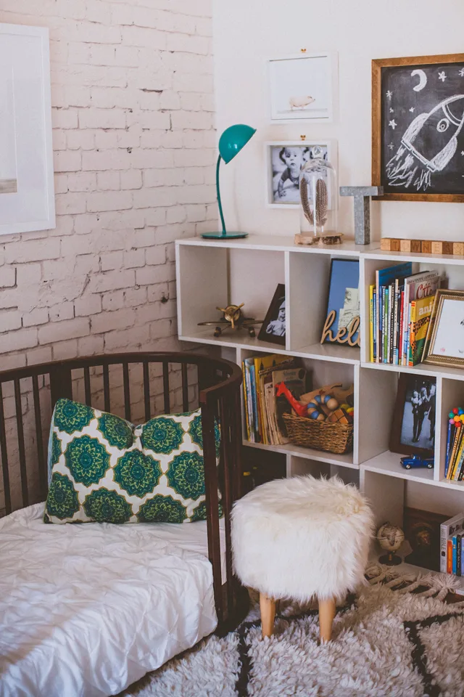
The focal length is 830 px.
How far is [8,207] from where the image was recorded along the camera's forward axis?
246 cm

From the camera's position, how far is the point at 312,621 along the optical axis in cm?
238

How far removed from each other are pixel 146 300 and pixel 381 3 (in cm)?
126

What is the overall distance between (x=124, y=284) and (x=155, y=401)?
0.46 meters

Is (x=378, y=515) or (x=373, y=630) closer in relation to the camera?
(x=373, y=630)

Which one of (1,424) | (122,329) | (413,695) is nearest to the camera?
(413,695)

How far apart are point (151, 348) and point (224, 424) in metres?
0.87

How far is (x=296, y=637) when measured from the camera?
2271 mm

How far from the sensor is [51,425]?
2.47 metres

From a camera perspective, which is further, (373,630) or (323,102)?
(323,102)

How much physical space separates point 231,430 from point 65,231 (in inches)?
34.4

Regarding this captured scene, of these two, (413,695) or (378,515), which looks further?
(378,515)

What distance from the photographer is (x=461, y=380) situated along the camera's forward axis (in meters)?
2.41

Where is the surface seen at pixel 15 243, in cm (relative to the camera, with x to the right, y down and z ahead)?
(-65, -32, 250)

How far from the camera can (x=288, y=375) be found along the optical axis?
294cm

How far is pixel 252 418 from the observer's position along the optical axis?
2.91 metres

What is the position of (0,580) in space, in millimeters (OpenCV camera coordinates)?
(-582, 582, 2086)

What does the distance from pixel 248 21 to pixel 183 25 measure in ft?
0.76

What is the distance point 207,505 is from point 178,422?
0.35 m

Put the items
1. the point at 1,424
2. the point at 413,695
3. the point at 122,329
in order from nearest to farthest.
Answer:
1. the point at 413,695
2. the point at 1,424
3. the point at 122,329

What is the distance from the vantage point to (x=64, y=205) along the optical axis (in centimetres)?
265

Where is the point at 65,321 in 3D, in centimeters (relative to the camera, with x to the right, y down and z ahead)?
(-54, -9, 270)

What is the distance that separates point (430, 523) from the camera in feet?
9.38
